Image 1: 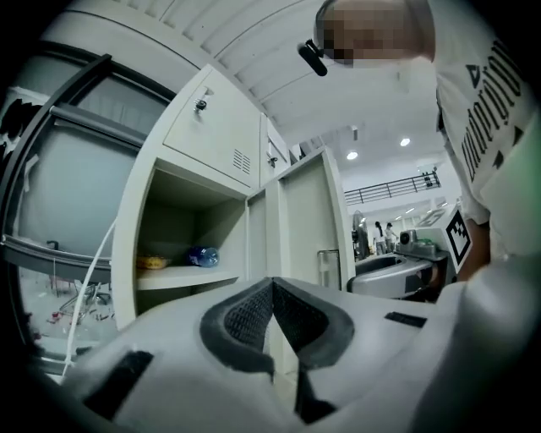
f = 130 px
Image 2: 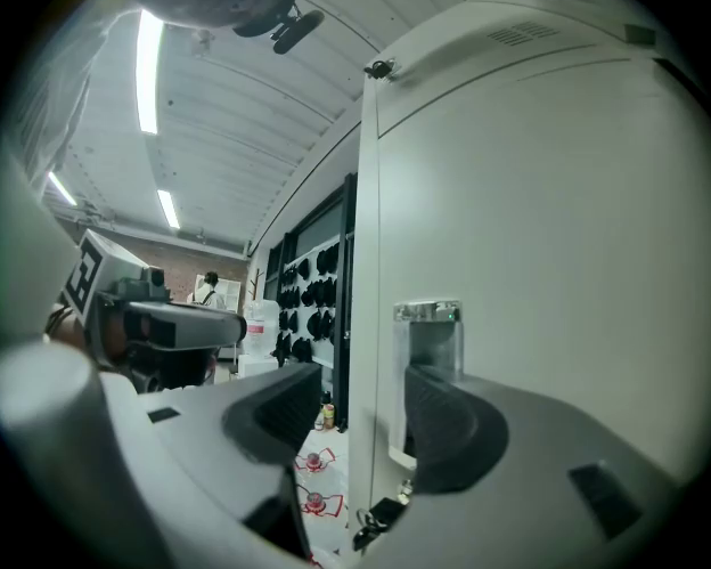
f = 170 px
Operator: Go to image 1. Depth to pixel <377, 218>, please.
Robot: Along the camera's viewing axis, pixel <377, 218> is 523.5 cm out.
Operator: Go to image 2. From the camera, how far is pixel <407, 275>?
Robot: The z-distance from the camera to pixel <407, 275> is 10.9 cm.
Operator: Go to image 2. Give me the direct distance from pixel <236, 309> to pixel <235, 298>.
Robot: The straight-line distance between pixel <236, 309> and pixel <235, 298> is 27.4 cm.
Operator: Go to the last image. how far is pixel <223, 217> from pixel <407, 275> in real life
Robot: A string stretched from pixel <407, 275> to pixel <223, 217> would measure 387.5 cm.
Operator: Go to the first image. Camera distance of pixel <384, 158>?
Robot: Relative to the camera, pixel <384, 158> sits at a depth of 472.9 cm.
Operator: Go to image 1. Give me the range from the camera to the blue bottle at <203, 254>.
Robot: The estimated depth of the blue bottle at <203, 254> from the camera is 36.9 cm.
